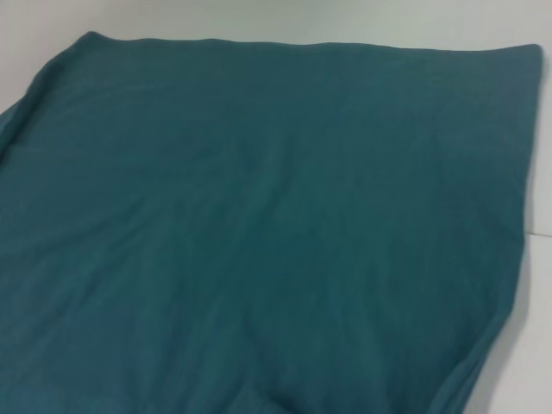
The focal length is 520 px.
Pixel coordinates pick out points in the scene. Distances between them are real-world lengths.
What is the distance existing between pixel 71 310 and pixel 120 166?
6.12 inches

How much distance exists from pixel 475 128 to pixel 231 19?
15.44 inches

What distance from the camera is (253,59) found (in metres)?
0.570

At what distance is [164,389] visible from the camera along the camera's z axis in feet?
0.872

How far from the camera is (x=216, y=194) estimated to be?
389 mm

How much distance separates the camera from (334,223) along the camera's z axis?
34.6cm

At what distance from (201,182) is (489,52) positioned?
30.9cm

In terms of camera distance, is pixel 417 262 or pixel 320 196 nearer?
pixel 417 262

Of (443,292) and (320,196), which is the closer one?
(443,292)

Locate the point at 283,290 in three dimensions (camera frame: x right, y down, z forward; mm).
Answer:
(1, 48, 307)

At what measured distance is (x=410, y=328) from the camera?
27.5 centimetres

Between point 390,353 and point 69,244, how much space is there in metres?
0.230

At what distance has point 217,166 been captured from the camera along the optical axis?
417mm

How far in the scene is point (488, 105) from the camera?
43.3 centimetres

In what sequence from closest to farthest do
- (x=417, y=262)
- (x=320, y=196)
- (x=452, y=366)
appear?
(x=452, y=366)
(x=417, y=262)
(x=320, y=196)

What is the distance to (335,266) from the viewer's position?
1.037ft

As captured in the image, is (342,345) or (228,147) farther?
(228,147)

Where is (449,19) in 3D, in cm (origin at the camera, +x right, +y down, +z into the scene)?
(18.7, -21.1, 58.7)

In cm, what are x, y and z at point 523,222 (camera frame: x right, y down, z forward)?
(14.9, 0.8, 32.5)

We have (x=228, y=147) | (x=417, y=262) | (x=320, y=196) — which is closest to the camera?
(x=417, y=262)

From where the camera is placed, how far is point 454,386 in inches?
9.71

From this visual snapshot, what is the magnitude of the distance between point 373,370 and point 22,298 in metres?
0.219

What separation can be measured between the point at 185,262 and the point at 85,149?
19.1 cm
